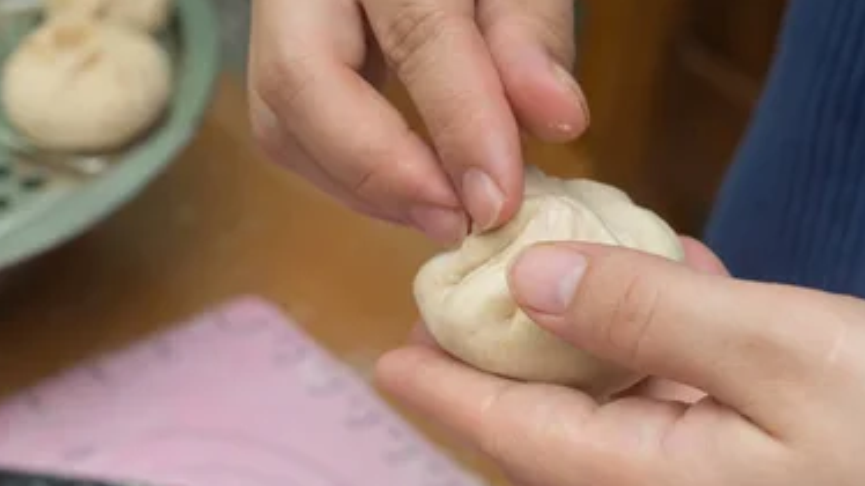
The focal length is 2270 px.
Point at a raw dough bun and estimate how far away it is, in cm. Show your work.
Location: (486, 290)
Endpoints: (447, 350), (632, 202)
Size in the image = sqrt((632 - 447)^2 + (350 - 202)^2) = 237 px
Actual size: about 5.2 cm
Depth = focal length * actual size / size in the image = 2270 * 5.2 / 237 = 49.8 cm
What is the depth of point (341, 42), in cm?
51.4
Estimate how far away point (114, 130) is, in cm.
63.4
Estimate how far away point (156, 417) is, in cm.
59.6
